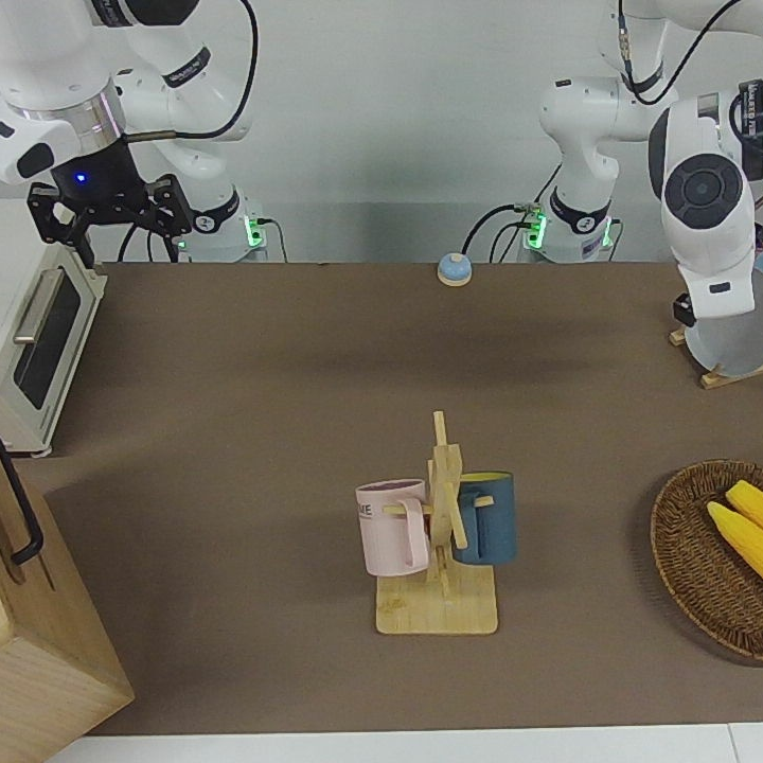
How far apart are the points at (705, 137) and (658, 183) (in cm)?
6.5
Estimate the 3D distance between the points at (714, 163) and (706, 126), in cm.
6.2
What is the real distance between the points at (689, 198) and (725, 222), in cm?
4.1
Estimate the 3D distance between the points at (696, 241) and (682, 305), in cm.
21.7
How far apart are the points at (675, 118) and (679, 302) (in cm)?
25.8
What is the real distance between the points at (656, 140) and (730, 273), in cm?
17.5
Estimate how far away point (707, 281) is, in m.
0.75
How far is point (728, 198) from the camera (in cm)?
62.2
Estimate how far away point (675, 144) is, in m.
0.67
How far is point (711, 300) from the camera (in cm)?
75.4
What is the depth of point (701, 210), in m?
0.63
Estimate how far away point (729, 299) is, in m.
0.74
